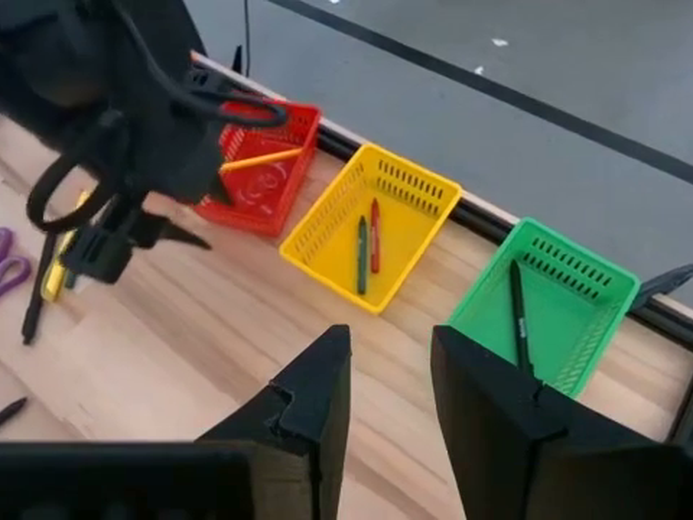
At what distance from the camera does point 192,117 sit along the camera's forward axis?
0.958ft

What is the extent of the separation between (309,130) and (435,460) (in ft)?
1.20

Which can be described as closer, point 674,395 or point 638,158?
point 674,395

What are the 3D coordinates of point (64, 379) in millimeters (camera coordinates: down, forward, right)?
(116, 455, -275)

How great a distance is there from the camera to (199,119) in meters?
0.29

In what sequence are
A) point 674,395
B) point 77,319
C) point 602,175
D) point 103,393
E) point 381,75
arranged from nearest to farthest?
point 674,395 → point 103,393 → point 77,319 → point 602,175 → point 381,75

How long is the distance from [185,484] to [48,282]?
551 millimetres

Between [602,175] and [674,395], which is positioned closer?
[674,395]

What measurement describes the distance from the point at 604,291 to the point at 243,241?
361mm

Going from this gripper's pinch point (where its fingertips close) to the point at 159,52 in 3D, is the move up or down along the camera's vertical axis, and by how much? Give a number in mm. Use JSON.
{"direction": "up", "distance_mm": 132}

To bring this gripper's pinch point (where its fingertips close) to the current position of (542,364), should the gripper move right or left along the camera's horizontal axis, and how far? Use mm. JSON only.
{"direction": "right", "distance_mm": 165}

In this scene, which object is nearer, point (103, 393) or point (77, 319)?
point (103, 393)

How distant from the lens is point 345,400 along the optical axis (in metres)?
0.09

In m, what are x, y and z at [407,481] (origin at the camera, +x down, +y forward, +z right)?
(0.186, 0.389, 0.051)

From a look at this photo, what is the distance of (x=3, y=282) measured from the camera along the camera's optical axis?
0.51 m

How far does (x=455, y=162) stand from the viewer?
151.3 centimetres

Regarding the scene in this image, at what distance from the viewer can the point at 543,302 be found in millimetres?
447

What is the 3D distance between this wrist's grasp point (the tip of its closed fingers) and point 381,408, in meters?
0.33

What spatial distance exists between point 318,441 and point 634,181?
5.440 ft

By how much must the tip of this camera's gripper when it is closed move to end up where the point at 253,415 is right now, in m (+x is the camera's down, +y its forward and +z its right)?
(0.002, -0.045, -0.025)

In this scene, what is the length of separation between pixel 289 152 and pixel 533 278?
29.3 centimetres

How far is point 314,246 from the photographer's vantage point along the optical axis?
47.7 cm

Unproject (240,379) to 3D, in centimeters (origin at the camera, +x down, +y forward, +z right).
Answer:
(11.2, 44.1, -10.0)

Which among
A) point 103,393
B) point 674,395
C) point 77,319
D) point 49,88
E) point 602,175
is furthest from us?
point 602,175

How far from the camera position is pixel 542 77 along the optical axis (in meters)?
1.66

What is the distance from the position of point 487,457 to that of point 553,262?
404 mm

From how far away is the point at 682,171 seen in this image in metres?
1.43
